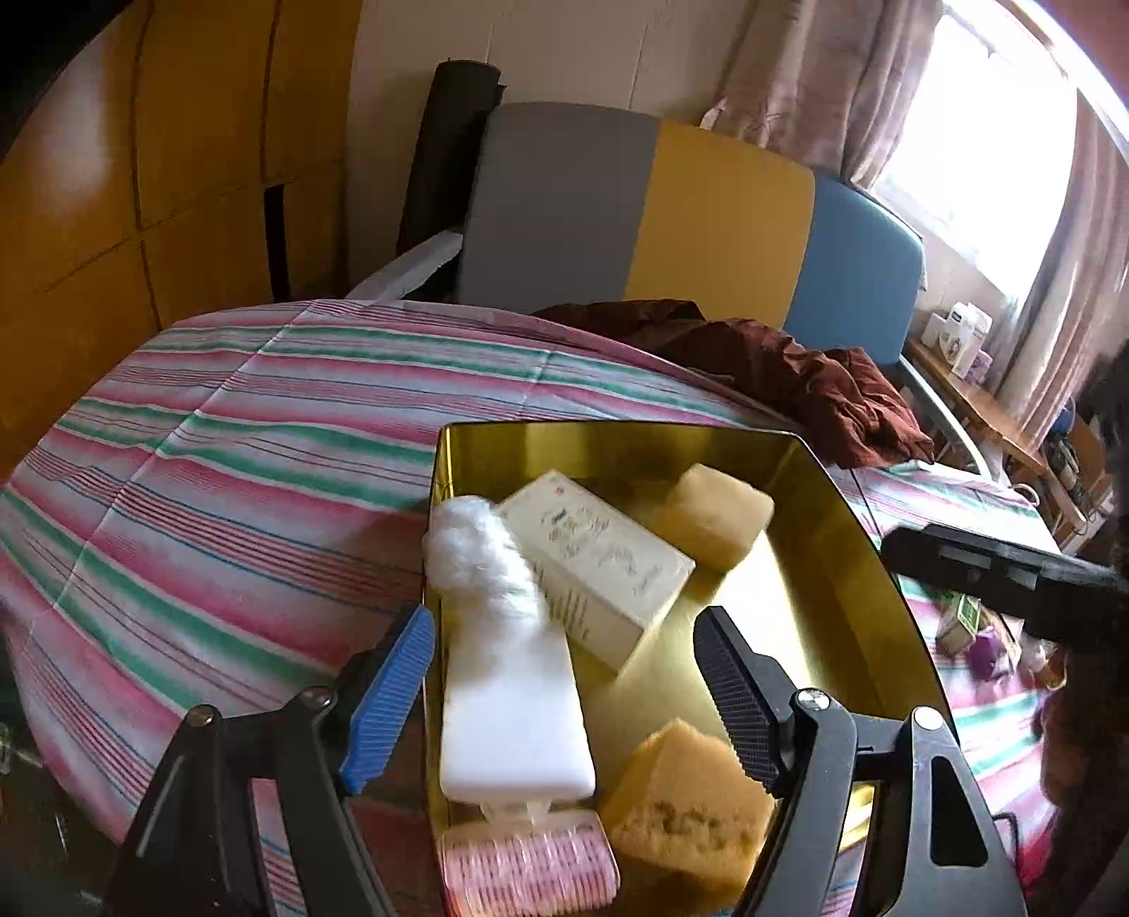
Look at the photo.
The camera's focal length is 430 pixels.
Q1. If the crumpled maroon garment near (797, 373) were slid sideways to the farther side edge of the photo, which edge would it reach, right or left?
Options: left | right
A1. left

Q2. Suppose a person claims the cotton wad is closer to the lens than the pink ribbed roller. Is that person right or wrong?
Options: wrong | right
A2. wrong

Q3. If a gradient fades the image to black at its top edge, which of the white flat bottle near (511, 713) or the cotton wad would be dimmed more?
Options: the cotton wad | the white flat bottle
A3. the cotton wad

